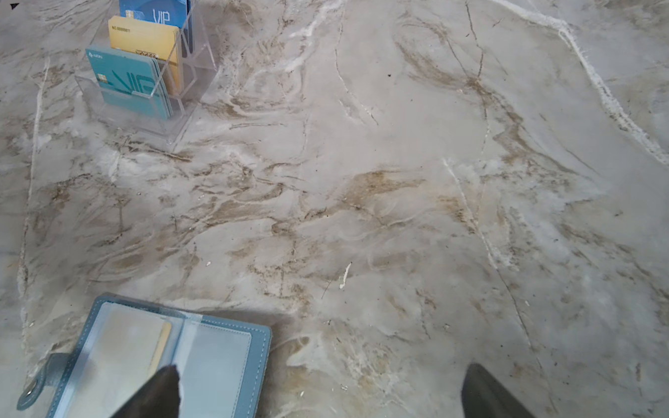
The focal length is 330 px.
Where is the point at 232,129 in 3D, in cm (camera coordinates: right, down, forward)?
(-9.8, -7.1, 31.4)

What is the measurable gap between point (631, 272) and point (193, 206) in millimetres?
321

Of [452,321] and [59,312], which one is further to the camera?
[59,312]

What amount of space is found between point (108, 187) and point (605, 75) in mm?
446

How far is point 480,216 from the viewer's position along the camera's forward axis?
24.9 centimetres

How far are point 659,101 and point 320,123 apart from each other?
0.868ft

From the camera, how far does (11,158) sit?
0.345m

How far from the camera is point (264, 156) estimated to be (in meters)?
0.297

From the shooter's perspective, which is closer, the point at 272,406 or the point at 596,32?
the point at 272,406

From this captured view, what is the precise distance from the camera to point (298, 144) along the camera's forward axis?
0.297 meters

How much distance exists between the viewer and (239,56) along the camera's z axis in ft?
1.152

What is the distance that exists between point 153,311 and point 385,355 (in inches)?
6.84

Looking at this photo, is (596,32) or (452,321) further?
(596,32)

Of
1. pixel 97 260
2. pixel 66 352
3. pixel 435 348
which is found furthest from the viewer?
pixel 97 260

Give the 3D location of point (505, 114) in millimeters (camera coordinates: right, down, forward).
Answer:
(140, -73, 278)

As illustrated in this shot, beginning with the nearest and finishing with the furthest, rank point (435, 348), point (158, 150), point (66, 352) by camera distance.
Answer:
point (435, 348), point (66, 352), point (158, 150)

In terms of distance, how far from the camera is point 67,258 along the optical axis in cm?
28.7

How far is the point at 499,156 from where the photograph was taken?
265 millimetres

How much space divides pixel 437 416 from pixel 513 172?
0.167 meters

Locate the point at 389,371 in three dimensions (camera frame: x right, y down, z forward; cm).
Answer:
(3.5, 9.7, 22.1)

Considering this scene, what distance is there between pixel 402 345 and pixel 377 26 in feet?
0.922

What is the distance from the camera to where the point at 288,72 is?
331mm

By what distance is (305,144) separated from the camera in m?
0.296
